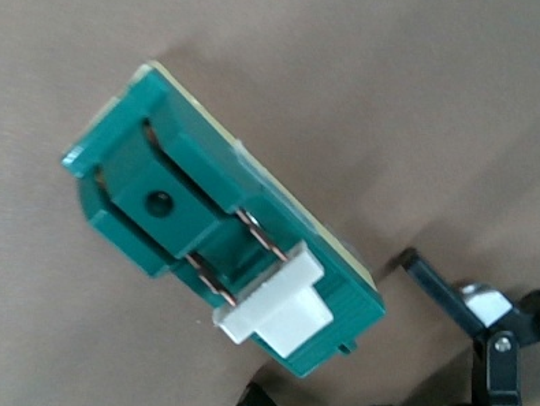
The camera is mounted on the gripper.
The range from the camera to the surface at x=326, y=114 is 19.2 centimeters.
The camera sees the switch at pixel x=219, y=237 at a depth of 17.0 centimeters.
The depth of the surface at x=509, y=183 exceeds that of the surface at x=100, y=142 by 3.7 centimeters.
